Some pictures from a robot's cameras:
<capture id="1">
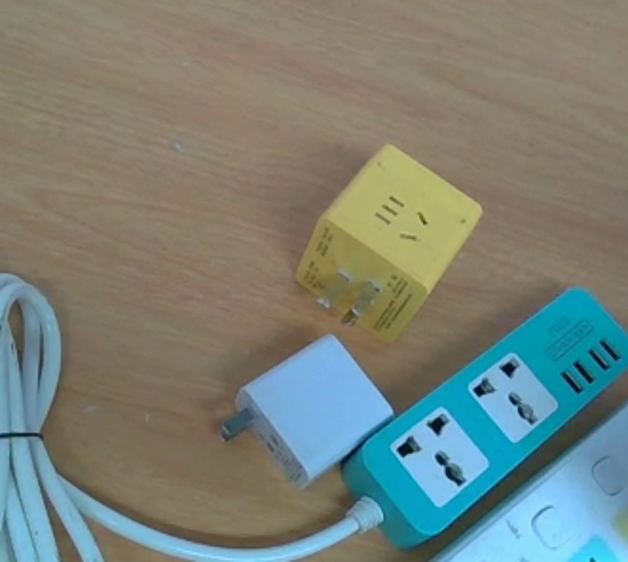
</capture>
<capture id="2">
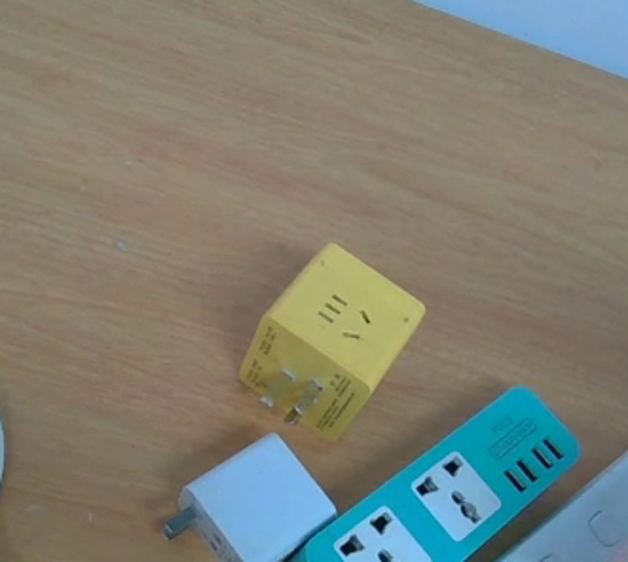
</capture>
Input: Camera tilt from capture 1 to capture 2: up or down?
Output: Up
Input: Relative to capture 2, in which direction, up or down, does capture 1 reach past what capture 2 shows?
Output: Down
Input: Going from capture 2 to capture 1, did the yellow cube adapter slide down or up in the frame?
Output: Up
